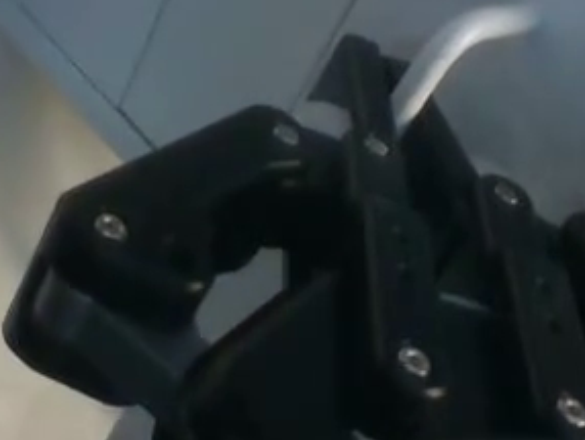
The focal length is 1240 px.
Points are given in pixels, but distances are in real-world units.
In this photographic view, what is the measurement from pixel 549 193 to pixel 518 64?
0.04 m

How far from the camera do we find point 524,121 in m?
0.38

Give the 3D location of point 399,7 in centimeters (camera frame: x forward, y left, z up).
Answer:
(41.4, -3.5, 6.9)

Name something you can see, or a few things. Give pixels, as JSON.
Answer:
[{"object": "thin curved metal handle", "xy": [457, 52]}]

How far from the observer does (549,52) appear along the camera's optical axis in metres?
0.37

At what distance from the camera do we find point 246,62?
18.68 inches

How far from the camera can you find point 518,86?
379 millimetres

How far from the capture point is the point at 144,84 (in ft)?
1.69

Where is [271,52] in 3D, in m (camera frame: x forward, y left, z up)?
(0.465, 0.008, 0.062)

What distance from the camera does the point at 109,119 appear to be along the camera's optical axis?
0.53 m

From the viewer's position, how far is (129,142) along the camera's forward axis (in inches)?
20.86

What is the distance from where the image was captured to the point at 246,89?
47.7 cm
